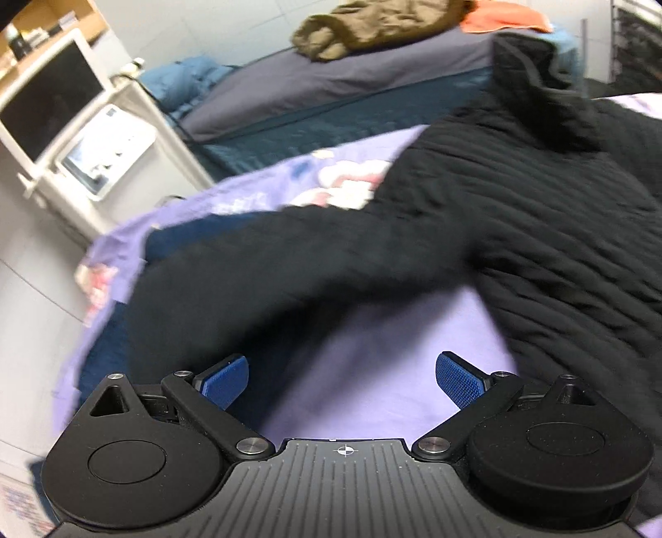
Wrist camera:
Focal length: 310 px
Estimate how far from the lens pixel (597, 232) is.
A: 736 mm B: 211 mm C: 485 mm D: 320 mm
B
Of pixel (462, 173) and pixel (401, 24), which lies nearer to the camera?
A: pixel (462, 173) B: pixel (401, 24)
A
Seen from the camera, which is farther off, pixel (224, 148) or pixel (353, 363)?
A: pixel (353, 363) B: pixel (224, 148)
B
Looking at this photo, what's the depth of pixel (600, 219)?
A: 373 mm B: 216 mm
B
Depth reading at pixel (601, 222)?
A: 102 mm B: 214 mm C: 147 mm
B
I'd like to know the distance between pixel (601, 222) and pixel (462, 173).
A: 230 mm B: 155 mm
B
